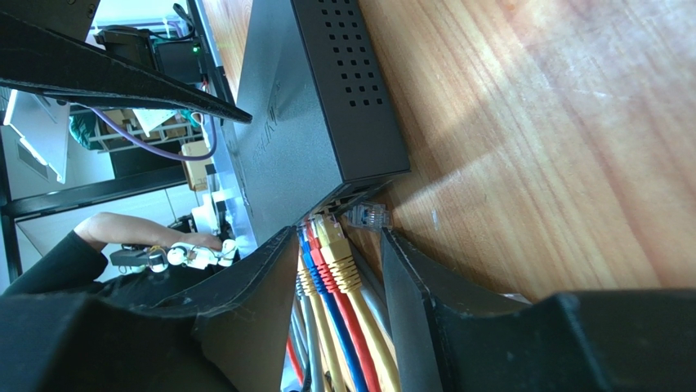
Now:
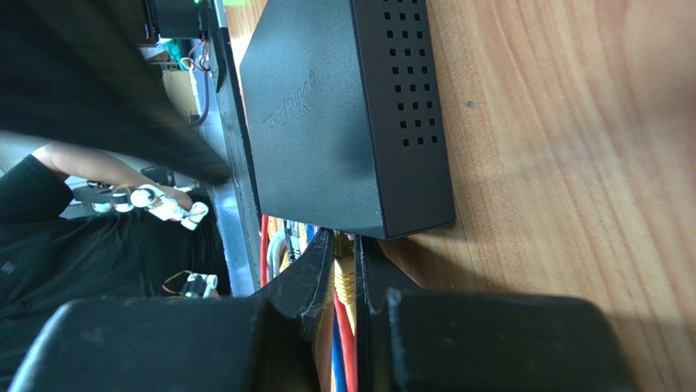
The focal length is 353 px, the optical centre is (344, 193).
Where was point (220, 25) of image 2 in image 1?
[217, 65]
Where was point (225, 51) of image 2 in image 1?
[223, 85]
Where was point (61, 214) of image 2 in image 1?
[96, 279]
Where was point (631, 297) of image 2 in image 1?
[463, 48]
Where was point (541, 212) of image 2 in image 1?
[411, 32]
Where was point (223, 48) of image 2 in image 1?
[221, 84]
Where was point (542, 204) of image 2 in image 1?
[410, 25]
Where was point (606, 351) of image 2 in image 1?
on the gripper
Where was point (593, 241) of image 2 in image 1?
[437, 27]
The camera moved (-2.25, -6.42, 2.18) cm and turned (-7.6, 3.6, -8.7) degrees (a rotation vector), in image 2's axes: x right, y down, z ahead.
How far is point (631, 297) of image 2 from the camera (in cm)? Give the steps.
In image 1: (463, 48)
Lens distortion: small
Corrected for the turn = (463, 48) rotated by (7.6, -3.6, 8.7) degrees = (470, 13)
Disparity in y = 13 - 297 = -284 px
Pixels from centre = 13 - 193 = -180 px
Depth = (focal length · move down - pixels from centre · move ahead) / disparity = (353 · (-6.42) - (-180) · 2.18) / (-284) = (-2266.26 - (-392.4)) / (-284) = -1873.86 / (-284) = 6.6 cm
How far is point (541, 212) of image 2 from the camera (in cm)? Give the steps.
In image 1: (411, 32)
Lens distortion: small
Corrected for the turn = (411, 32) rotated by (7.6, -3.6, 8.7) degrees = (421, -14)
Disparity in y = -14 - 212 = -226 px
Pixels from centre = -14 - 193 = -207 px
Depth = (focal length · move down - pixels from centre · move ahead) / disparity = (353 · (-6.42) - (-207) · 2.18) / (-226) = (-2266.26 - (-451.26)) / (-226) = -1815 / (-226) = 8.0 cm
